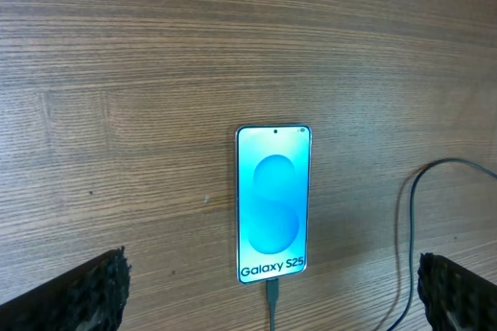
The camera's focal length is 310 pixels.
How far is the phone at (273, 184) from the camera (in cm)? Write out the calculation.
Actual size ≈ 14.3 cm
Opposite edges: (273, 126), (273, 276)
Size in pixels = 276 - 126 = 150 px
Depth = focal length · actual size / size in pixels = 310 · 14.3 / 150 = 29.6 cm
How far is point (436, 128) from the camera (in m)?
0.362
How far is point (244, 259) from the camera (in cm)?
28.2
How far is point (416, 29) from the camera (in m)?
0.325
